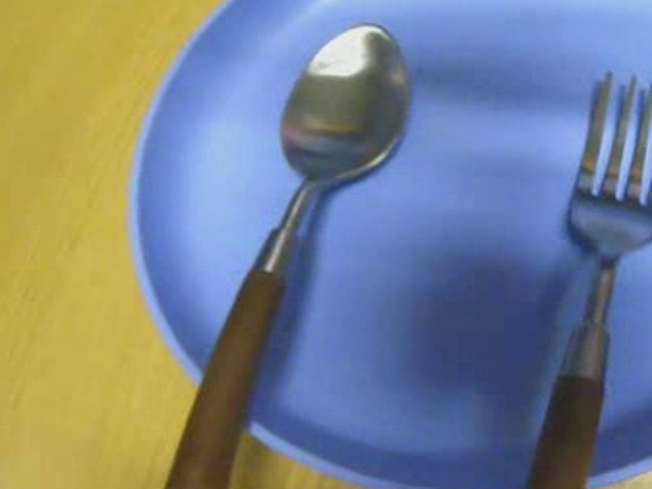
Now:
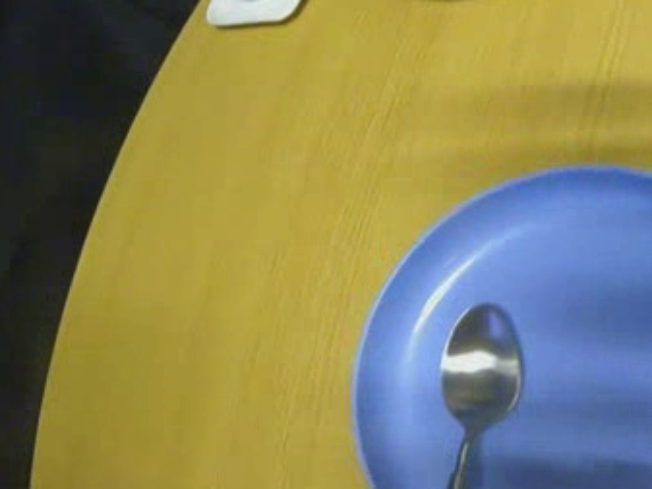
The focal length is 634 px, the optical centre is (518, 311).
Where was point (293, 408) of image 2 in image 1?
[72, 196]
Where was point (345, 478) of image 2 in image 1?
[117, 289]
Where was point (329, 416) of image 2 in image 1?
[117, 201]
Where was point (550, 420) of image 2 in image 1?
[446, 185]
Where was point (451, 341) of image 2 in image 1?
[318, 80]
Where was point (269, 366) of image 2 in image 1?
[60, 146]
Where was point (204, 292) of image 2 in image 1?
[14, 74]
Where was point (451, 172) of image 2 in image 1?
out of view
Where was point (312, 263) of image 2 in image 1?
[154, 25]
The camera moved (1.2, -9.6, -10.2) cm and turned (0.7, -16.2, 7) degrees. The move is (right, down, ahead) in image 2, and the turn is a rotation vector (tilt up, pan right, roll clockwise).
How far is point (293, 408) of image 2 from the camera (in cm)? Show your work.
In image 1: (72, 196)
Lens distortion: too large to triangulate
Estimated depth ≈ 35.0 cm
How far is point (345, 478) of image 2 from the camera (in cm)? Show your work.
In image 1: (117, 289)
Lens distortion: too large to triangulate
Estimated depth ≈ 32.5 cm
